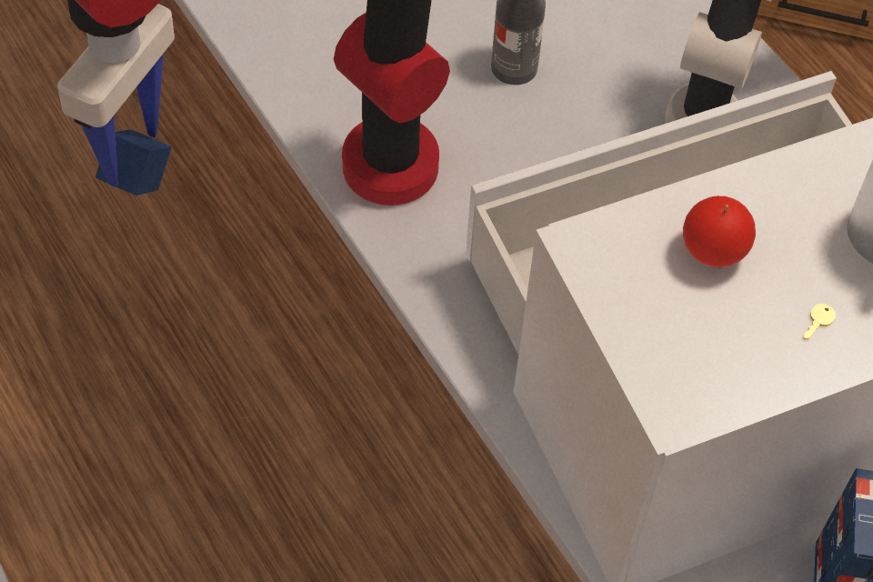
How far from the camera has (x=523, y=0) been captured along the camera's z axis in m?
1.967

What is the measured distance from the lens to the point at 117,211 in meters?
2.869

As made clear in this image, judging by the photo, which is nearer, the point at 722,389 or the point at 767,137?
the point at 722,389

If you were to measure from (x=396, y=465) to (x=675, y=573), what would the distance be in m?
0.950

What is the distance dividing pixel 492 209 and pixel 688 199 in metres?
0.293

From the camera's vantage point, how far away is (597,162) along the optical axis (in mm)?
1846

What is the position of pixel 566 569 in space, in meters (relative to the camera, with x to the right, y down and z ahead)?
(0.200, 0.429, 2.528)

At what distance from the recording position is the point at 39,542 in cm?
252.7

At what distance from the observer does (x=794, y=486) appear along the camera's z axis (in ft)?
5.407

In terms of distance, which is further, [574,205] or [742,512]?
[574,205]

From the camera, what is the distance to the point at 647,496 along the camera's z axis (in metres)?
1.514

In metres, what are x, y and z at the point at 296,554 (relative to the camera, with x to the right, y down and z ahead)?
(-0.215, 0.405, 2.529)

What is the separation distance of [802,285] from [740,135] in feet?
1.325

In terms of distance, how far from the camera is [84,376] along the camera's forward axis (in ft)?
8.817

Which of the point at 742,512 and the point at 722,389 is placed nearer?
the point at 722,389

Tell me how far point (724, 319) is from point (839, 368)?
11.3 centimetres

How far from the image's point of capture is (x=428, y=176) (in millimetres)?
1957
